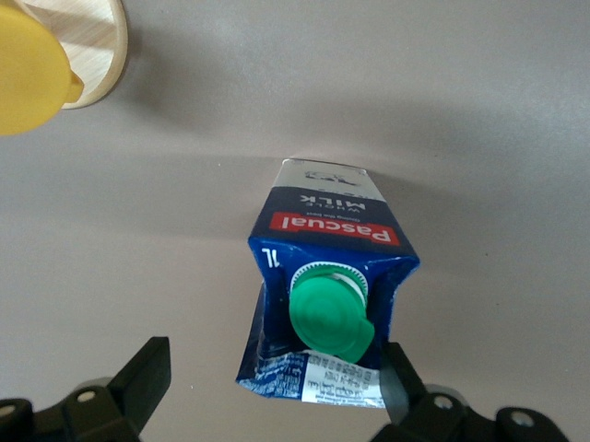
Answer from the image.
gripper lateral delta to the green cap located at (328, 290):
right: 0.9 inches
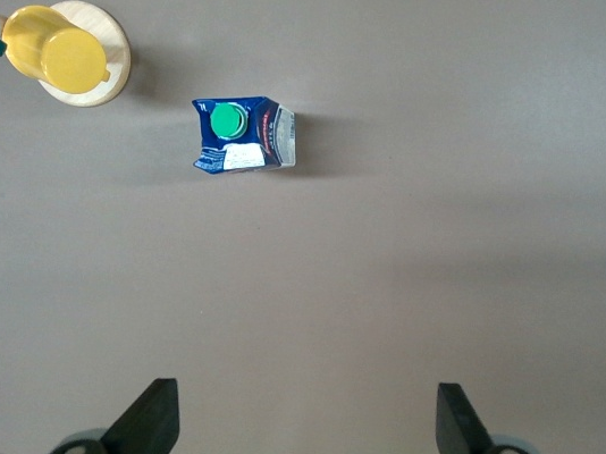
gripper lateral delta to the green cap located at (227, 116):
left: 3.5 inches
